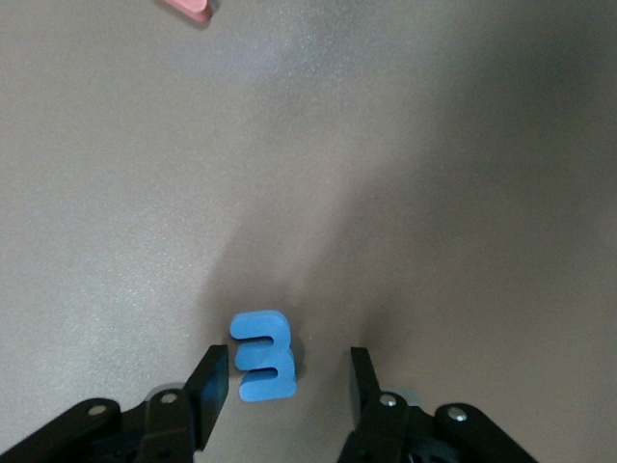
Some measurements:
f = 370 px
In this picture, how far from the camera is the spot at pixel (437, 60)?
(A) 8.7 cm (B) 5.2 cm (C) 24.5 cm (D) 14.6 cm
D
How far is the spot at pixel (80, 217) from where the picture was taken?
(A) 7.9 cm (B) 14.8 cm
B
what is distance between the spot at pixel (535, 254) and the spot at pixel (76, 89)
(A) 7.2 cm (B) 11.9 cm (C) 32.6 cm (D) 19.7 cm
D
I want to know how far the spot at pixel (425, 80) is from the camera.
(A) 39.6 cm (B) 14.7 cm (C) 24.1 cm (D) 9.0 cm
B
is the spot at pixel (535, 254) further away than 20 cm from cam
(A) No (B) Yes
A
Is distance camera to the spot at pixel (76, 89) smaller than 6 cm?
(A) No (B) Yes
A
